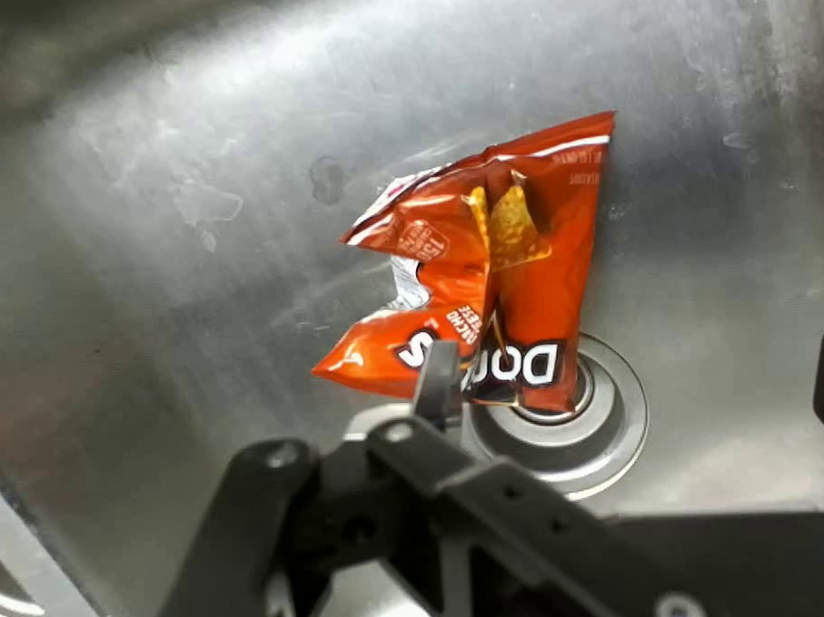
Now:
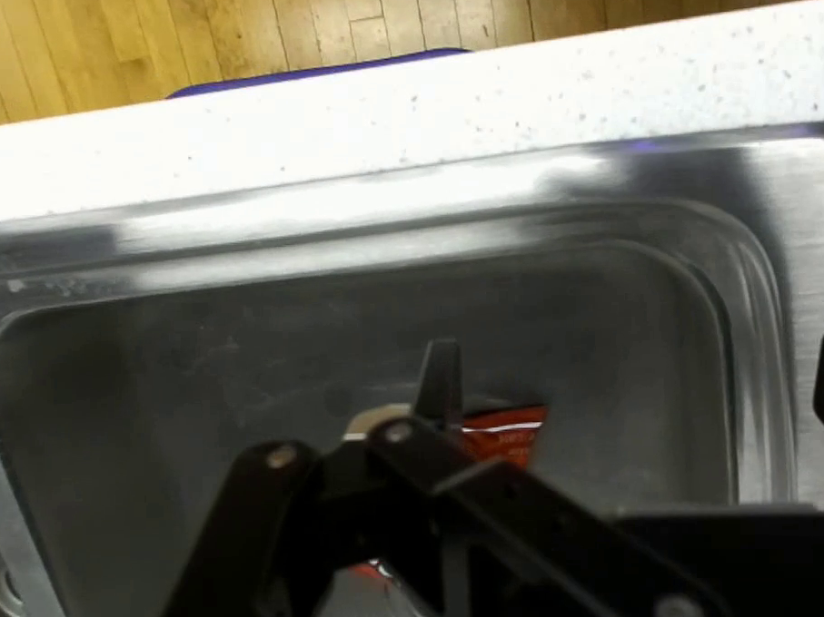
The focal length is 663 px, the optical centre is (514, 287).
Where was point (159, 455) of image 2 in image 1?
[111, 301]
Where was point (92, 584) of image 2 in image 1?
[34, 454]
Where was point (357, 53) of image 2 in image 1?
out of view
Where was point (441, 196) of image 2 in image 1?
out of view
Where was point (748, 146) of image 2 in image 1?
out of view
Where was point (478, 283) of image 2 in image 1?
out of view
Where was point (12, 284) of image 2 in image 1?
out of view
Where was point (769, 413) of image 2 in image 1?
out of view
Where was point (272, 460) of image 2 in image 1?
on the gripper
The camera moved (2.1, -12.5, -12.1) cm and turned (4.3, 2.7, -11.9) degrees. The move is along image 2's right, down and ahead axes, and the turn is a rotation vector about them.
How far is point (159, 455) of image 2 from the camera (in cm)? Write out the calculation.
In image 1: (111, 301)
Lens distortion: small
Corrected for the turn = (111, 301) rotated by (-4.3, -2.7, 11.9) degrees = (68, 262)
Shift in y = 262 − 455 = -193 px
Pixels from centre = 262 − 287 = -25 px
Depth = (focal length × move down − pixels from centre × move ahead) / shift = (663 × (-12.5) − (-25) × (-12.1)) / (-193) = (-8287.5 − 302.5) / (-193) = -8590 / (-193) = 44.5 cm
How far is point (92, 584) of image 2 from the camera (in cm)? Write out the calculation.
In image 1: (34, 454)
Lens distortion: small
Corrected for the turn = (34, 454) rotated by (-4.3, -2.7, 11.9) degrees = (-55, 402)
Shift in y = 402 − 584 = -182 px
Pixels from centre = 402 − 287 = 115 px
Depth = (focal length × move down − pixels from centre × move ahead) / shift = (663 × (-12.5) − 115 × (-12.1)) / (-182) = (-8287.5 − (-1391.5)) / (-182) = -6896 / (-182) = 37.9 cm
